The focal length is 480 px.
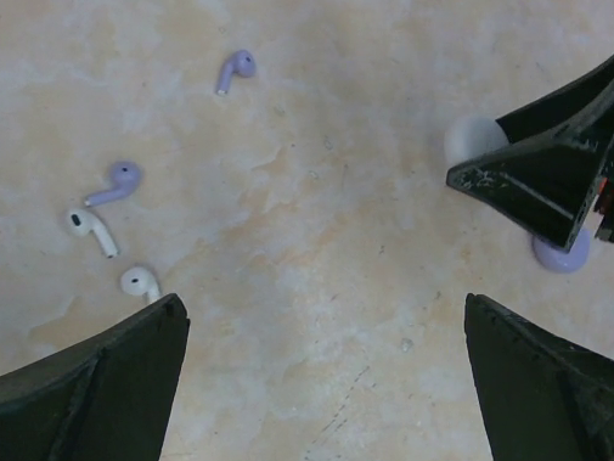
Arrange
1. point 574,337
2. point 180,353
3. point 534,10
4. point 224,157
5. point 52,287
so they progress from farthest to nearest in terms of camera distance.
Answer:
point 534,10
point 574,337
point 224,157
point 52,287
point 180,353

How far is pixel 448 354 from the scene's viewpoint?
327 millimetres

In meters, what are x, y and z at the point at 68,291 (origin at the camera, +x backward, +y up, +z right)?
(-0.251, -0.032, -0.125)

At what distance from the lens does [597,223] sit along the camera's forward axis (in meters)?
0.37

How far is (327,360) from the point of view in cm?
29.5

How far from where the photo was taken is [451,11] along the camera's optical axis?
0.38m

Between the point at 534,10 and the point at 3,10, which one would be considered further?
the point at 534,10

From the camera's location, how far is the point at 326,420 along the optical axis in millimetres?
288

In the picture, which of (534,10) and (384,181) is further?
(534,10)

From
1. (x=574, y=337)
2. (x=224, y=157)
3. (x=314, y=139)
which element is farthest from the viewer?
(x=574, y=337)

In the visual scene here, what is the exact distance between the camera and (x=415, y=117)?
351mm

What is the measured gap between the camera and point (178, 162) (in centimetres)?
28.3

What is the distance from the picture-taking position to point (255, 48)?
1.031ft

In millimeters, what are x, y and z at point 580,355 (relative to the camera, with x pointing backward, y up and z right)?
(-92, -25, 55)

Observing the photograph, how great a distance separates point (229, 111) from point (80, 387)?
23.7 centimetres

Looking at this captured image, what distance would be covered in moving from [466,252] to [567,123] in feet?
0.48

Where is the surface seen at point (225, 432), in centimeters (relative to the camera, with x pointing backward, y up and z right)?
(-26.6, -11.4, -4.6)

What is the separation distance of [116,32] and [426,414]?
1.013ft

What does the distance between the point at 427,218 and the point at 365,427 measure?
14.9cm

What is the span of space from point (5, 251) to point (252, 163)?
14.1 cm

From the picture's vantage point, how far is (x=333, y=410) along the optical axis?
291 millimetres

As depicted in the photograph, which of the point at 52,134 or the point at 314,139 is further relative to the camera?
the point at 314,139
